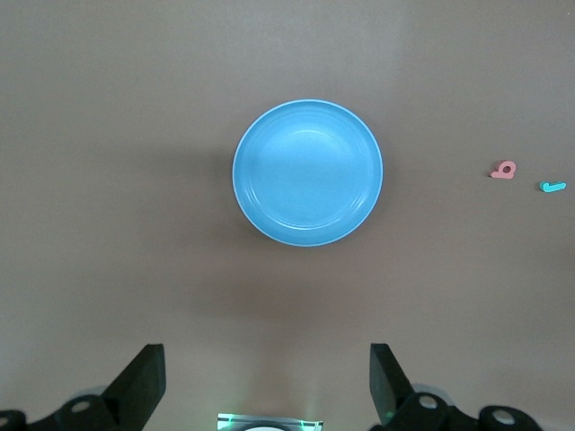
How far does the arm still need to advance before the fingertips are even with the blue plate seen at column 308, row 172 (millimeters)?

321

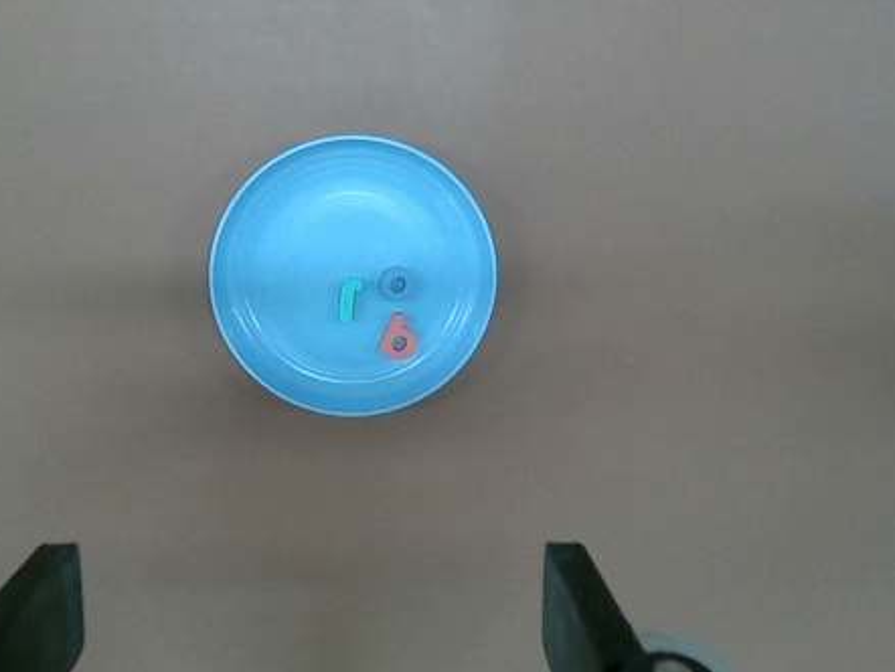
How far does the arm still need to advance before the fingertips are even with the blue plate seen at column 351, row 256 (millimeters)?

398

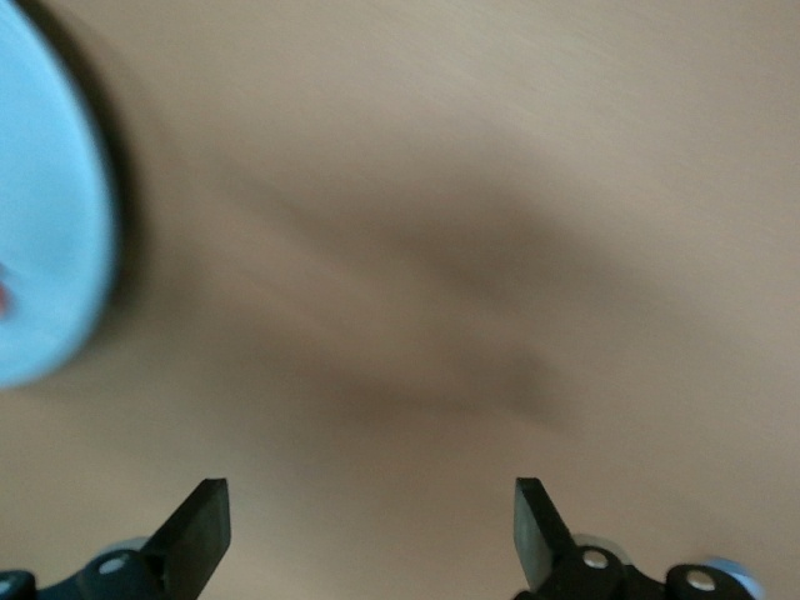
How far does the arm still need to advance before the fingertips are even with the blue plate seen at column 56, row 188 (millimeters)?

55

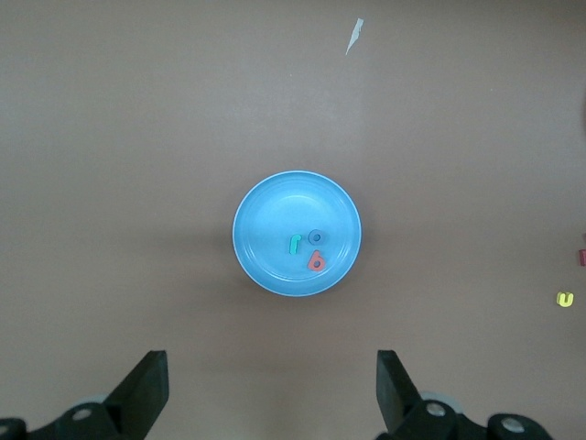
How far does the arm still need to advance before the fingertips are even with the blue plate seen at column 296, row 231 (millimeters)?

404

